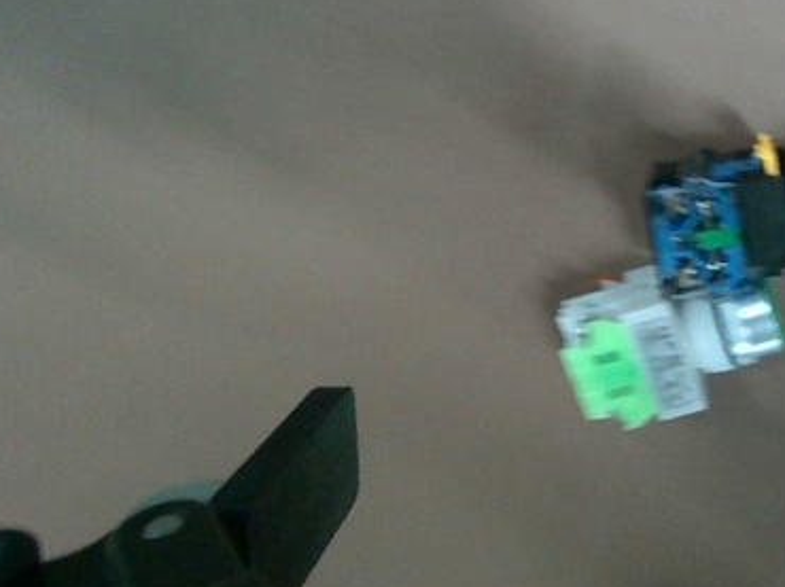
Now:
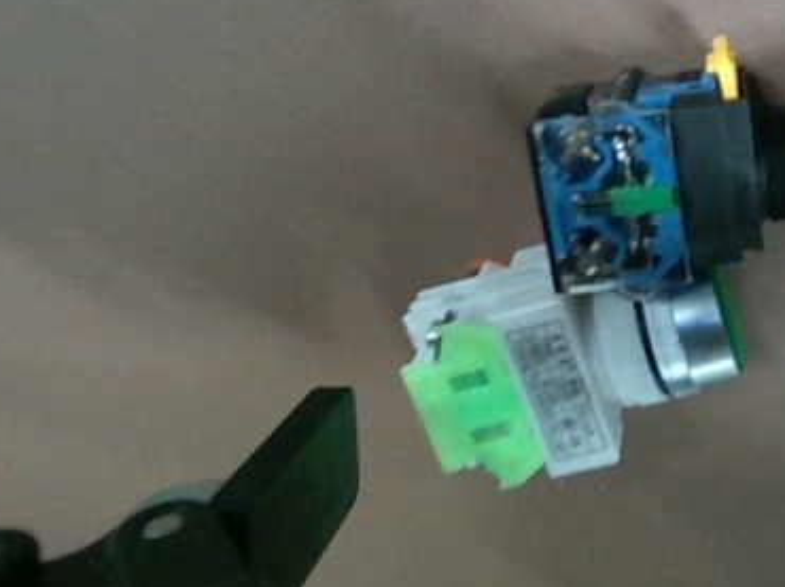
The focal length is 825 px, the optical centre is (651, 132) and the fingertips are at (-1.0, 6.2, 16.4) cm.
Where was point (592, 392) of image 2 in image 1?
[686, 363]
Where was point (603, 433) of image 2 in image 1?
[694, 390]
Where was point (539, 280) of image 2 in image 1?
[649, 291]
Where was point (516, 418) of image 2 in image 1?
[637, 382]
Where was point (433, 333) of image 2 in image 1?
[579, 329]
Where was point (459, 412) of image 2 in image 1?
[598, 379]
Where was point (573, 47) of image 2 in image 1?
[663, 135]
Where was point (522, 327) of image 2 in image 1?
[640, 322]
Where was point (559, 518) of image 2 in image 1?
[666, 448]
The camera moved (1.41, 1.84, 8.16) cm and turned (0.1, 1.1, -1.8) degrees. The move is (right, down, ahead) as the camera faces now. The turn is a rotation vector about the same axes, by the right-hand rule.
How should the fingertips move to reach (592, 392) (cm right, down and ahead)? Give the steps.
Match in image 1: (686, 363)
Lens distortion: small
Without the rotation = (686, 363) rotated by (-0.1, -1.1, 1.8) degrees = (663, 365)
Parallax in x = 663 - 592 = 71 px
Pixels from centre = 663 - 651 = 12 px
Depth = (focal length × move right - pixels from centre × move ahead) / parallax = (825 × 1.41 - 12 × 8.16) / 71 = (1163.25 - 97.92) / 71 = 1065.33 / 71 = 15.0 cm
Right of the camera = (x - centre x) × depth / focal length = (592 - 651) × 15.0 / 825 = -1.1 cm
Down from the camera = (y - centre y) × depth / focal length = (392 - 132) × 15.0 / 825 = 4.7 cm
From the fingertips = (right, down, depth) - fingertips = (-1.1, 4.7, 15.0) - (-1.0, 6.2, 16.4) = (-0.1, -1.5, -1.4) cm
Between the fingers? maybe
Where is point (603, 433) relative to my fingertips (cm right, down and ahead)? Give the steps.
Match in image 1: (694, 390)
Lens distortion: small
Without the rotation = (694, 390) rotated by (-0.1, -1.1, 1.8) degrees = (670, 392)
Parallax in x = 670 - 603 = 67 px
Pixels from centre = 670 - 651 = 19 px
Depth = (focal length × move right - pixels from centre × move ahead) / parallax = (825 × 1.41 - 19 × 8.16) / 67 = (1163.25 - 155.04) / 67 = 1008.21 / 67 = 15.0 cm
Right of the camera = (x - centre x) × depth / focal length = (603 - 651) × 15.0 / 825 = -0.9 cm
Down from the camera = (y - centre y) × depth / focal length = (433 - 132) × 15.0 / 825 = 5.5 cm
From the fingertips = (right, down, depth) - fingertips = (-0.9, 5.5, 15.0) - (-1.0, 6.2, 16.4) = (0.1, -0.7, -1.4) cm
Between the fingers? yes
